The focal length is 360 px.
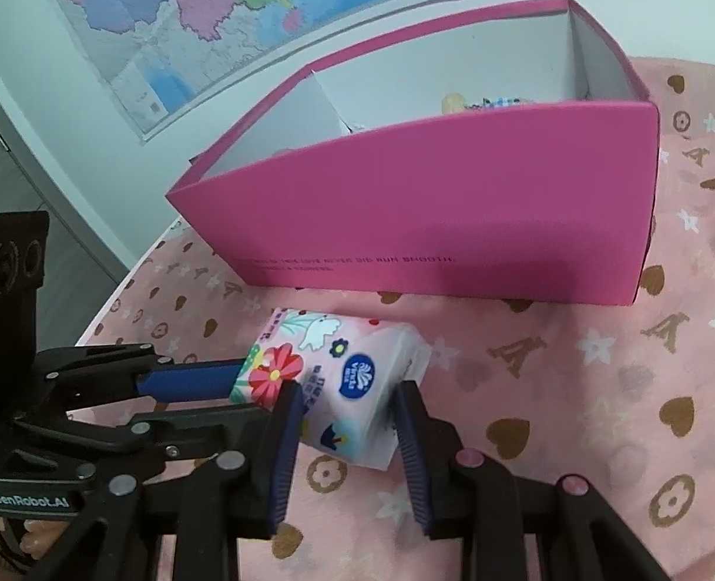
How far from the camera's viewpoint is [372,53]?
314 millimetres

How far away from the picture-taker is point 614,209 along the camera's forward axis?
0.359 feet

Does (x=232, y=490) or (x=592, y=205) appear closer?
(x=232, y=490)

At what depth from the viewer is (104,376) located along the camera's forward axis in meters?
0.139

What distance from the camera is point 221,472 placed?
0.071m

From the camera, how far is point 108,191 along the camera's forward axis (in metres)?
0.956

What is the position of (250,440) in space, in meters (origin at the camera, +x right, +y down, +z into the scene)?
(-0.028, 0.039, 0.087)

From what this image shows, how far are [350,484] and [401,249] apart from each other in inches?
4.62

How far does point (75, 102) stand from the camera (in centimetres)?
64.1

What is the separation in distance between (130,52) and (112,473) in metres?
0.709

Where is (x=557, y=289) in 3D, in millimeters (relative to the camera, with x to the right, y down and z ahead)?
(98, -1, 158)

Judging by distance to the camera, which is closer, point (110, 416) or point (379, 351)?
point (379, 351)

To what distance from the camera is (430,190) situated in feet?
0.473

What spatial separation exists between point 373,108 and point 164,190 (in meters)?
0.644

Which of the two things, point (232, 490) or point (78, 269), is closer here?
point (232, 490)

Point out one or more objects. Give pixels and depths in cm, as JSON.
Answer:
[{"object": "flower-print tissue pack", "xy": [343, 379], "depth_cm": 12.5}, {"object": "pink box", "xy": [449, 208], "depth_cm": 14.9}]

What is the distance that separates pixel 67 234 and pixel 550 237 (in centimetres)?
153.9

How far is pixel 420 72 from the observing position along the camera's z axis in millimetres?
314
